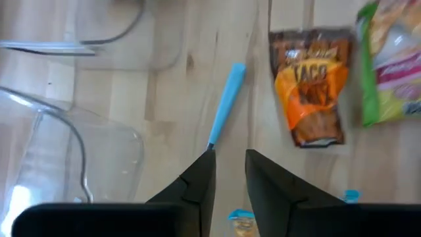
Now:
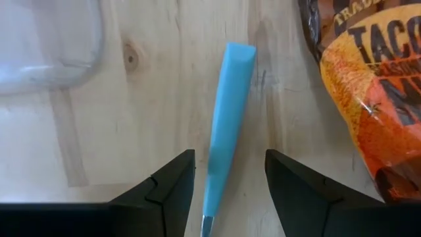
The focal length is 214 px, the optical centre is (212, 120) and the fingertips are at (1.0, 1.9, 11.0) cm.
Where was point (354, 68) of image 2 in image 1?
[290, 81]
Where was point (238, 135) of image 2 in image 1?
[232, 106]
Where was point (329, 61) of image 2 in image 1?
[280, 77]
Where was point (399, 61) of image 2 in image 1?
[311, 82]
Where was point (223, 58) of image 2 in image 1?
[231, 69]
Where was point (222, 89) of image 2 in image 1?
[227, 84]
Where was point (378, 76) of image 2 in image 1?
[298, 85]
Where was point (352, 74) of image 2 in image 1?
[288, 83]
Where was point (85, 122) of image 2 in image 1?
[161, 89]
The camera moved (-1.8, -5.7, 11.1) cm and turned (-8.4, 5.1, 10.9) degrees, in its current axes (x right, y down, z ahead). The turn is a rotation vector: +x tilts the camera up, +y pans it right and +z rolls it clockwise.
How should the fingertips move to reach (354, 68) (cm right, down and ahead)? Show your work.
Same point in image 1: (290, 81)
Lens distortion: small
Corrected for the turn = (290, 81) rotated by (8.4, -5.1, -10.9) degrees = (260, 36)
Disparity in x = 260 − 354 = -94 px
Pixels from centre = 260 − 212 = 48 px
Depth = (focal length × move right − pixels from centre × move ahead) / disparity = (214 × (-1.8) − 48 × 11.1) / (-94) = (-385.2 − 532.8) / (-94) = -918 / (-94) = 9.8 cm
Right of the camera = (x − centre x) × depth / focal length = (354 − 212) × 9.8 / 214 = 6.5 cm
Down from the camera = (y − centre y) × depth / focal length = (68 − 120) × 9.8 / 214 = -2.4 cm
From the fingertips = (right, down, depth) − fingertips = (6.5, -2.4, 9.8) − (1.0, 1.9, 11.0) = (5.5, -4.3, -1.2) cm
Is that point where the fingertips would close? no
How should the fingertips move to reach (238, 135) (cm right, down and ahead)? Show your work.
Same point in image 1: (232, 106)
Lens distortion: small
Corrected for the turn = (232, 106) rotated by (8.4, -5.1, -10.9) degrees = (207, 72)
Disparity in y = 72 − 135 = -63 px
Pixels from centre = 72 − 120 = -48 px
Depth = (focal length × move down − pixels from centre × move ahead) / disparity = (214 × (-5.7) − (-48) × 11.1) / (-63) = (-1219.8 − (-532.8)) / (-63) = -687 / (-63) = 10.9 cm
Right of the camera = (x − centre x) × depth / focal length = (238 − 212) × 10.9 / 214 = 1.3 cm
Down from the camera = (y − centre y) × depth / focal length = (135 − 120) × 10.9 / 214 = 0.8 cm
From the fingertips = (right, down, depth) − fingertips = (1.3, 0.8, 10.9) − (1.0, 1.9, 11.0) = (0.3, -1.1, -0.1) cm
Is that point where the fingertips would close? maybe
